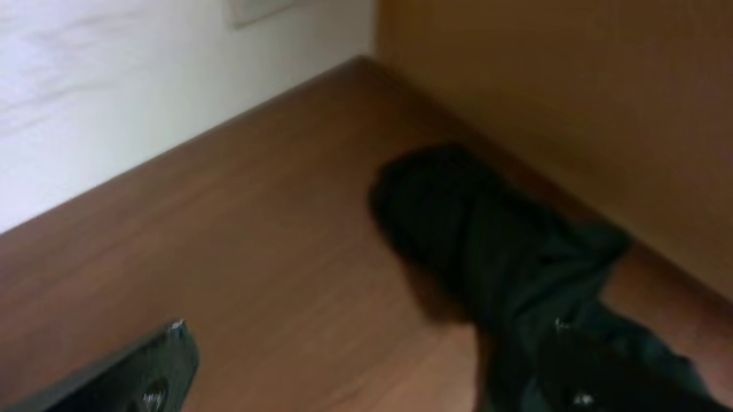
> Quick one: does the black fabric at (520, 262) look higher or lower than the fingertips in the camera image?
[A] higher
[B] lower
A
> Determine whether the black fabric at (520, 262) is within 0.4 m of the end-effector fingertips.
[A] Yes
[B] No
A
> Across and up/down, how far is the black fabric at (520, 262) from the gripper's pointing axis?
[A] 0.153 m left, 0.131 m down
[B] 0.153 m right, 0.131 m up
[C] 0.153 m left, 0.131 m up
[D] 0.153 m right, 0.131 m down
D
